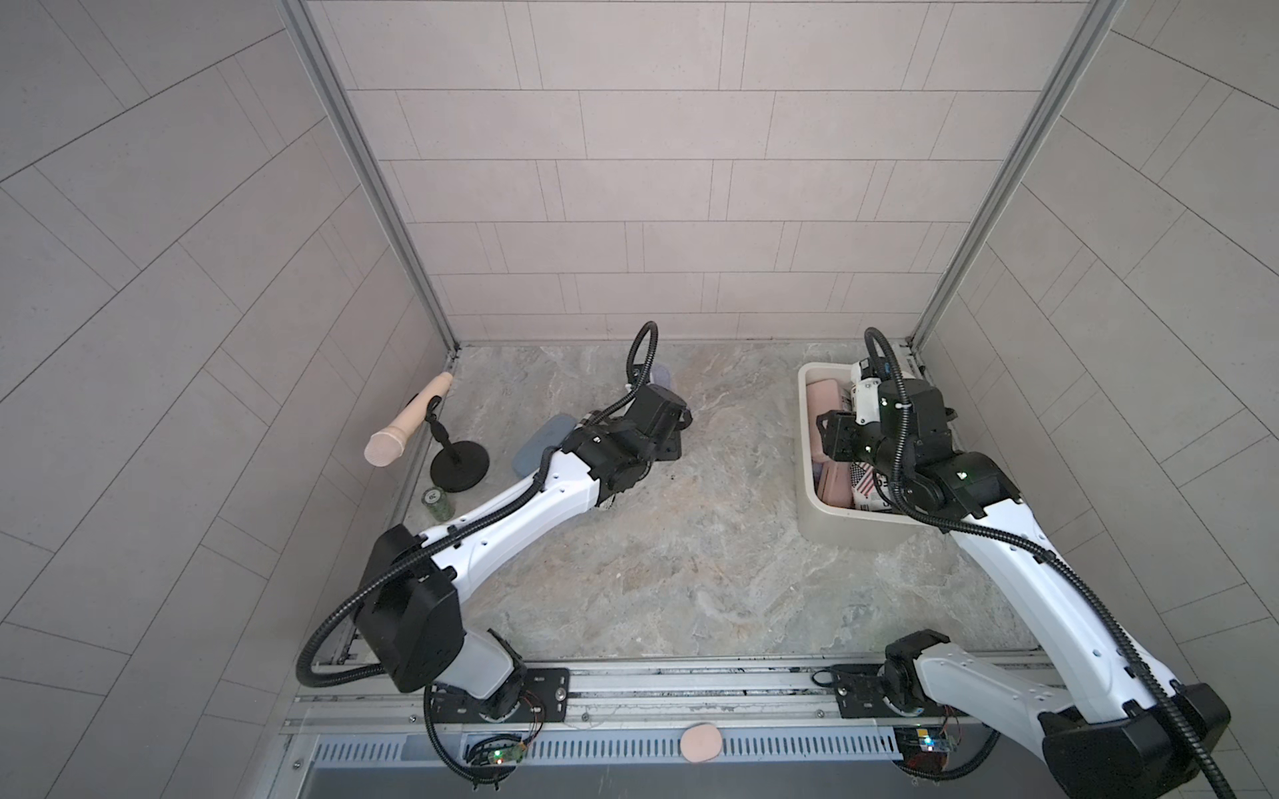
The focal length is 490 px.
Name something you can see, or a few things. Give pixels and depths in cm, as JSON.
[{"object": "pink oval tag", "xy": [701, 742], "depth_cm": 68.4}, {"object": "beige microphone", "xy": [385, 446], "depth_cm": 72.9}, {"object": "aluminium rail frame", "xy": [622, 711], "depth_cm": 72.9}, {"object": "black microphone stand", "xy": [459, 467], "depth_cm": 97.0}]
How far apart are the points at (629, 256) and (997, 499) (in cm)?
81.9
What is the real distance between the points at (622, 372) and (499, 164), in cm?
50.3
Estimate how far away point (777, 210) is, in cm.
99.8
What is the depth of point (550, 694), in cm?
73.2
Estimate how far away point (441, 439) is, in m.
0.90
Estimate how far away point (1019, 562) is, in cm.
45.2
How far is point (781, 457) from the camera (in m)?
1.02
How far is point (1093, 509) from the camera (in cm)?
76.5
